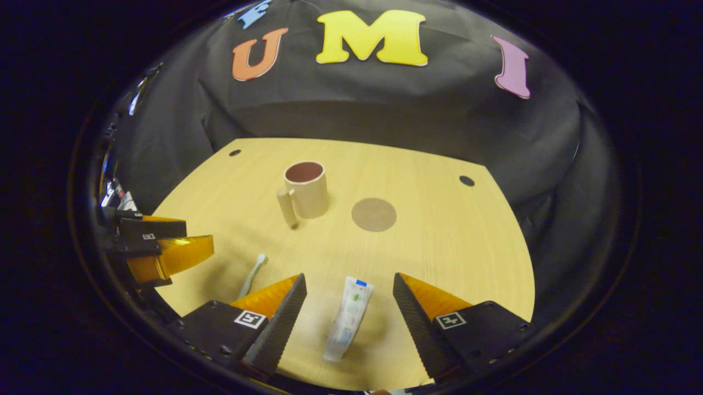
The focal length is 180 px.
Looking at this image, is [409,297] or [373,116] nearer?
[409,297]

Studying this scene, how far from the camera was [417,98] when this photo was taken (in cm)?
40.6

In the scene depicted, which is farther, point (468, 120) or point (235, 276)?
point (468, 120)

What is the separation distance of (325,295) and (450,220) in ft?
1.012

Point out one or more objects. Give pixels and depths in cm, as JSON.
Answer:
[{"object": "toothpaste", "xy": [347, 318], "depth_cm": 19.1}]

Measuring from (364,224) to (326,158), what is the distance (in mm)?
290

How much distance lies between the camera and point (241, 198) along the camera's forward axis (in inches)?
14.63

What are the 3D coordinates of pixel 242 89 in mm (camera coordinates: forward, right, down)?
(447, -430, -500)

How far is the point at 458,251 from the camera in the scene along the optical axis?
0.947 feet

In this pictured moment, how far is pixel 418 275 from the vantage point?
256mm

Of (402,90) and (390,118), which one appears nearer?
(402,90)

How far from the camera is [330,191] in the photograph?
15.85 inches

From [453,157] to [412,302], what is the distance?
62.9cm

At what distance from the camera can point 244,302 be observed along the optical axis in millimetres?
79

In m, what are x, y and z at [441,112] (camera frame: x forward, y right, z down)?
(0.422, 0.271, -0.312)

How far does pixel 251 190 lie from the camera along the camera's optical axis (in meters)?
0.394

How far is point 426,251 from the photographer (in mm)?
291

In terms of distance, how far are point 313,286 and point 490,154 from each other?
70.6cm
